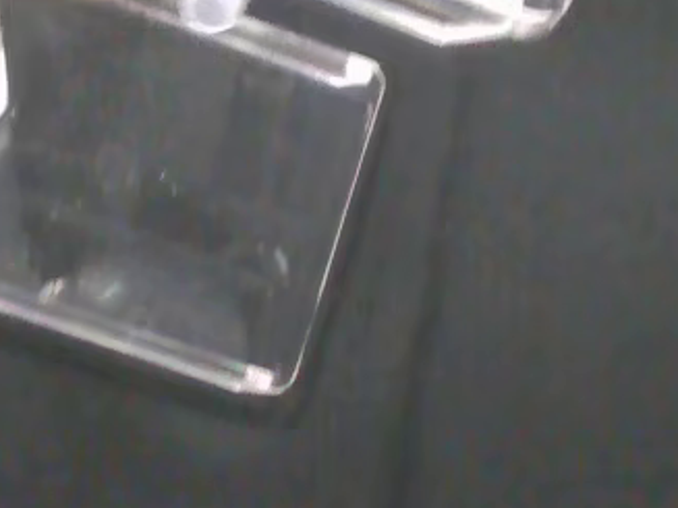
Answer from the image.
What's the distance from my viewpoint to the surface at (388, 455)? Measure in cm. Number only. 32.2
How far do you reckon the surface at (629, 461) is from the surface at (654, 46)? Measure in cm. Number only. 12.3
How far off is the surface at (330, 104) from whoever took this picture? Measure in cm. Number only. 34.5
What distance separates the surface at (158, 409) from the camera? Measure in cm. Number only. 31.2
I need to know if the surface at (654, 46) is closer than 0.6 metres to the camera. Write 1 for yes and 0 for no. 1
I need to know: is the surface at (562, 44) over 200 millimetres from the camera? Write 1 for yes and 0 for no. 1
